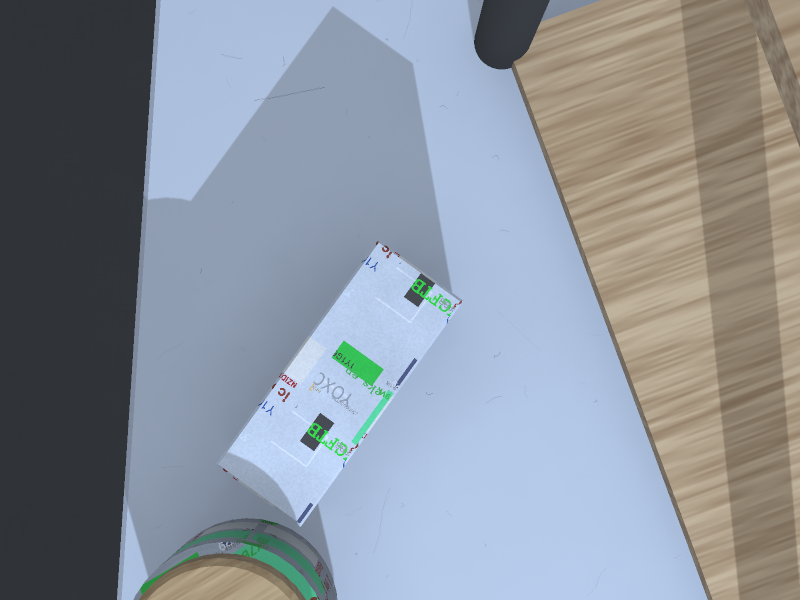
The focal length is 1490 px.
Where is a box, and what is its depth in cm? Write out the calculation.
Location: (339, 383)
Edges: (257, 495), (420, 270)
Size in the image = √((420 - 257)² + (495 - 270)²) = 278 px
Real size ≈ 8.7 cm
Depth = focal length · real size / size in the image = 1490 · 8.7 / 278 = 46.6 cm
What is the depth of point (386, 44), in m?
0.539
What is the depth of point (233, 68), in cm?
53.9
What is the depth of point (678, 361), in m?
0.524
